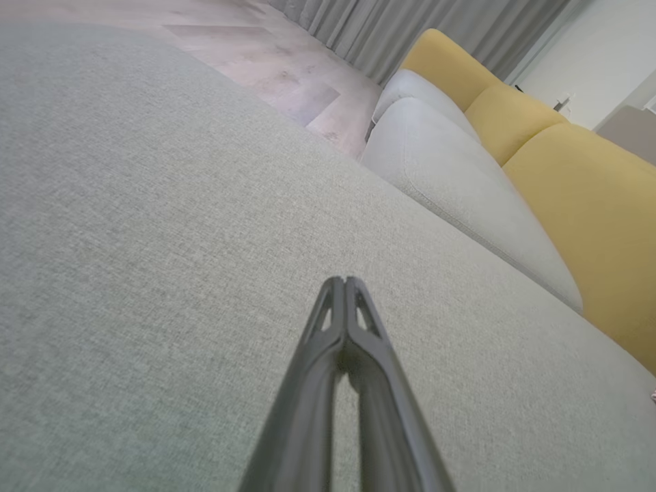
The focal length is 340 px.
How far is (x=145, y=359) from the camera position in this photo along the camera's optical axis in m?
0.141

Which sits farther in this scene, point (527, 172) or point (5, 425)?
point (527, 172)

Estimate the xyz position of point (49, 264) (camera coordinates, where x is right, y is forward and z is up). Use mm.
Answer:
(-121, 146, -8)

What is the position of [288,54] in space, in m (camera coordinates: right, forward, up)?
(-0.259, 2.236, 1.259)

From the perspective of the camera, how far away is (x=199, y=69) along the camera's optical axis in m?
0.386

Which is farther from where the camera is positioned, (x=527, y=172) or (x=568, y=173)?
(x=527, y=172)

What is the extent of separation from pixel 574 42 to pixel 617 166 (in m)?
2.030

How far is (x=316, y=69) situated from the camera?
2.376 metres

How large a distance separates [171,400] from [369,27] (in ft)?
12.410

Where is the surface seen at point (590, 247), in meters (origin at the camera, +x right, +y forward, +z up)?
(0.709, 0.856, -0.002)

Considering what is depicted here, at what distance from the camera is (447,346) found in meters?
0.240

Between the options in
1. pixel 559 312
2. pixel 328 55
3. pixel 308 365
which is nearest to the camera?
pixel 308 365

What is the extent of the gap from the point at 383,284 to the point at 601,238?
90.8cm

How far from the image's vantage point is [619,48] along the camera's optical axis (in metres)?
1.763

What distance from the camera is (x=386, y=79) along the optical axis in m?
3.399

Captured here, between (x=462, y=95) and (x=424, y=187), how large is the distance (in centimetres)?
230.3

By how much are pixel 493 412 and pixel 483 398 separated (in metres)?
0.011

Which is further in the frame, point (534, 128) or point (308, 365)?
point (534, 128)

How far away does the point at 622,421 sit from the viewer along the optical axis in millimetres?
303

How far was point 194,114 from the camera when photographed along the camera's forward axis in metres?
0.290

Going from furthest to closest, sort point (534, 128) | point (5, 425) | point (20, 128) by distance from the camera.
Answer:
point (534, 128) → point (20, 128) → point (5, 425)

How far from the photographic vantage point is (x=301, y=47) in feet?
8.644

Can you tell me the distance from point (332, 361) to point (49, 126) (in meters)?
0.228
